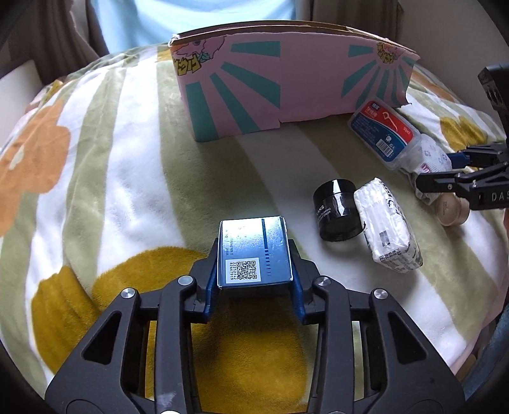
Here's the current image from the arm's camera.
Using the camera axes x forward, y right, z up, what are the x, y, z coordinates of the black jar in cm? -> 11.4, 5.2, -1.6
